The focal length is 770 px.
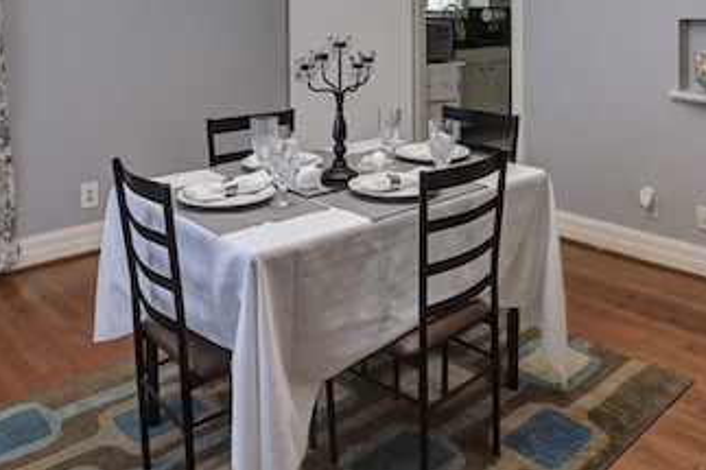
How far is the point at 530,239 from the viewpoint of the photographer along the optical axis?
263 centimetres

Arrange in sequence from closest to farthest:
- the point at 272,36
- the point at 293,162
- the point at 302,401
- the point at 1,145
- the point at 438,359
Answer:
the point at 302,401 → the point at 293,162 → the point at 438,359 → the point at 1,145 → the point at 272,36

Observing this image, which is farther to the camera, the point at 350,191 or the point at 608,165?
the point at 608,165

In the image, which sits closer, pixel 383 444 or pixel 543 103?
pixel 383 444

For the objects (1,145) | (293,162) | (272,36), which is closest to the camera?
(293,162)

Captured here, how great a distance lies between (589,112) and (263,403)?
2901mm

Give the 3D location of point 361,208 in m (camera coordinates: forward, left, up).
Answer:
(2.24, -0.03, 0.08)

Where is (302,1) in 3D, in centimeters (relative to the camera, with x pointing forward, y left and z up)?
(471, 31, 147)

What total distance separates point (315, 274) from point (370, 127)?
9.88 feet

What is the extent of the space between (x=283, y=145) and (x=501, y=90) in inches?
229

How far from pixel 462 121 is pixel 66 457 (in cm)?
186

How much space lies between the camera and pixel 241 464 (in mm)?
1955

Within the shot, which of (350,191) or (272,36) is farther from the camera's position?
(272,36)

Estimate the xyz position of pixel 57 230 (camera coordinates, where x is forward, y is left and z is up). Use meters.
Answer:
(4.18, 1.57, 0.03)

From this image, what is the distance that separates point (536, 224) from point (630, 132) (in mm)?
1674

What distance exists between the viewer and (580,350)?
3.04 metres

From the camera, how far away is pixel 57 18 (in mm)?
3923

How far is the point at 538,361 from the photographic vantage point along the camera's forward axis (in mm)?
2967

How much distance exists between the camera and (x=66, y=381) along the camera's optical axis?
2.93 meters

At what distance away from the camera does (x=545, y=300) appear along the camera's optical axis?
8.69 feet

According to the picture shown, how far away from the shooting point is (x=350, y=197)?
2.35m

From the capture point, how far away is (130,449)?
248cm

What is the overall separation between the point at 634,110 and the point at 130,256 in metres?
2.85
